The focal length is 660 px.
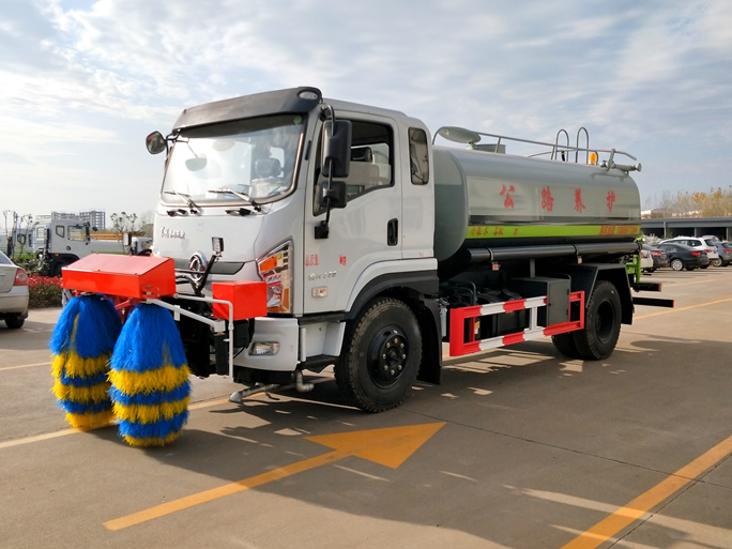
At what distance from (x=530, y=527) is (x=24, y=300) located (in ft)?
32.6

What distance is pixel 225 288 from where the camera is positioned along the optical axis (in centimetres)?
508

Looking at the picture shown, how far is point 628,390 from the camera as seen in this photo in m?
7.53

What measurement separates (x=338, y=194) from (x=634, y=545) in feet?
10.5

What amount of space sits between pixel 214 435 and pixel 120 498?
4.55 feet

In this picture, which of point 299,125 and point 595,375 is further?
point 595,375

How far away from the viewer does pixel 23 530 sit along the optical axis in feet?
12.7

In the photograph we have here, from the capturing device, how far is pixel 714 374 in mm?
8435

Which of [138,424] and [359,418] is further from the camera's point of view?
[359,418]

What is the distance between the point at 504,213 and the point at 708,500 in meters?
3.91

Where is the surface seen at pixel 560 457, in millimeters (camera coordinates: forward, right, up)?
(5223, 1521, -1433)

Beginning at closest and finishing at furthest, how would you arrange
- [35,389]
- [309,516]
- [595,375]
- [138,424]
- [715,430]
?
[309,516]
[138,424]
[715,430]
[35,389]
[595,375]

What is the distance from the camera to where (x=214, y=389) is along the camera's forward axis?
24.1ft

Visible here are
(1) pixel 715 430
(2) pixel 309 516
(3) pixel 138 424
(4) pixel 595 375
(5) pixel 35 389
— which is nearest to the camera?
(2) pixel 309 516

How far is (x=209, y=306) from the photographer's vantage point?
547 cm

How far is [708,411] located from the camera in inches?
262

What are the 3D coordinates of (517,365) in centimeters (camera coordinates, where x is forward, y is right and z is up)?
(884, 201, -121)

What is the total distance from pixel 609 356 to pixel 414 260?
177 inches

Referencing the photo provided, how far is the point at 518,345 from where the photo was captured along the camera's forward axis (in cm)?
1051

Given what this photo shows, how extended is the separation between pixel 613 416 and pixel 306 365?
3055 millimetres

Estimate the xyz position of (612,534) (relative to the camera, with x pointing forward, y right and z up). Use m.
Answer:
(3.94, 1.45, -1.53)

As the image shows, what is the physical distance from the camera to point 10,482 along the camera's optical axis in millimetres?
4556

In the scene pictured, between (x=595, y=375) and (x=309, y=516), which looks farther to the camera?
(x=595, y=375)
